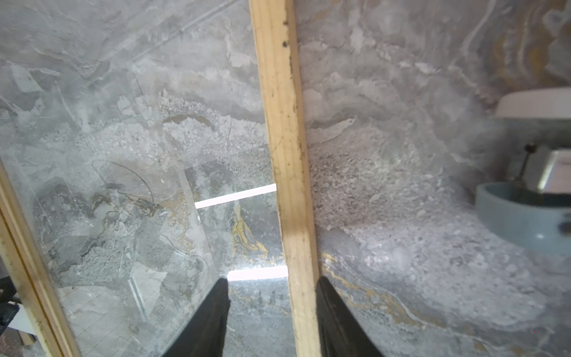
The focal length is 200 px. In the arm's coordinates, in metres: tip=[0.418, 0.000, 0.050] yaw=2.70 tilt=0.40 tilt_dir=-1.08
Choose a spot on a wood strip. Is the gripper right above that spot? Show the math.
Wood strip: pixel (272, 12)
Spot straight below the gripper: (281, 261)
Offset right in the picture ≈ -0.005 m
Offset up in the picture ≈ 0.116 m
Picture right, in the arm's axes = (cos(yaw), sin(yaw)) = (cos(2.70), sin(2.70)) = (-0.904, 0.427)
Picture up, in the arm's axes = (-sin(yaw), cos(yaw)) = (-0.427, -0.904)
Move = offset right * picture right + offset up * picture up = -0.005 * (-0.904, 0.427) + 0.116 * (-0.427, -0.904) = (-0.045, -0.107) m
Goal = tip + move = (0.418, 0.000) + (-0.045, -0.107) = (0.373, -0.107) m
Length of the move = sqrt((-0.045)^2 + (-0.107)^2) = 0.116 m
Lined up (within 0.02 m)? 0.116 >= 0.02, so no
